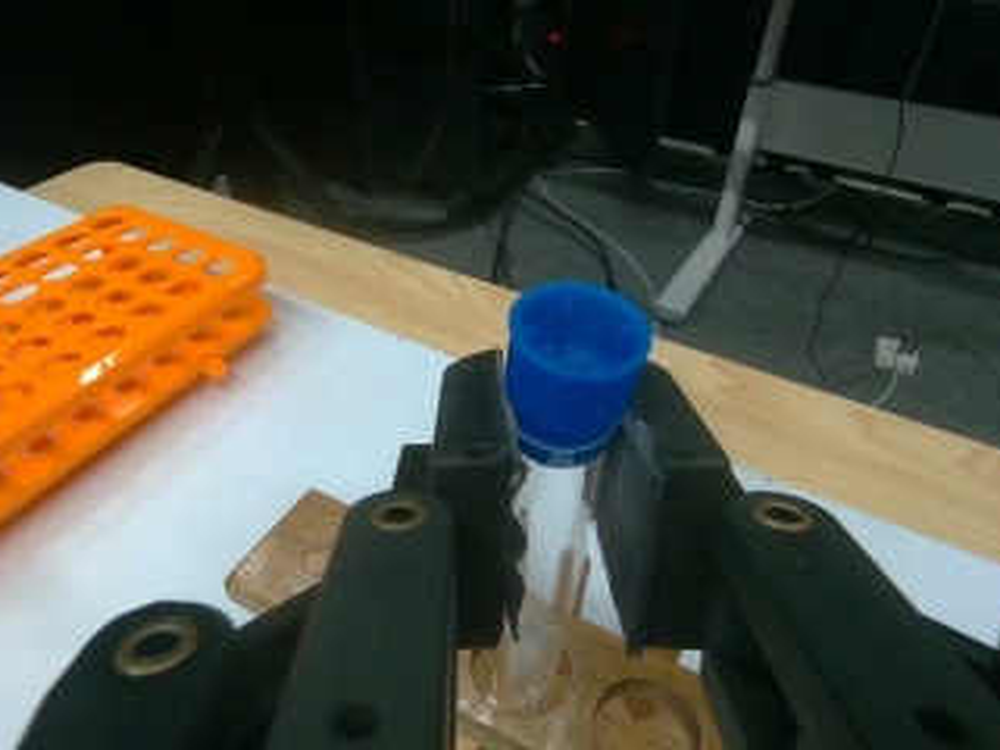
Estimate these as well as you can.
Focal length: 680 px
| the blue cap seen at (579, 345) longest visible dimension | 1 in. |
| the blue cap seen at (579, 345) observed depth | 3 in. |
